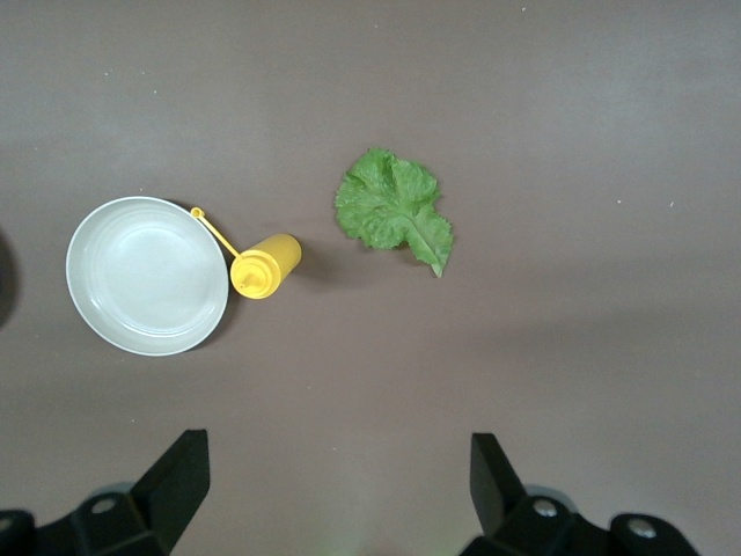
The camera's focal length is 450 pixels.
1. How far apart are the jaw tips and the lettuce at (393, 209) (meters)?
0.399 meters.
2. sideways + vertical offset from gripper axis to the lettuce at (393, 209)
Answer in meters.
Right: 0.038 meters, up: 0.100 meters.
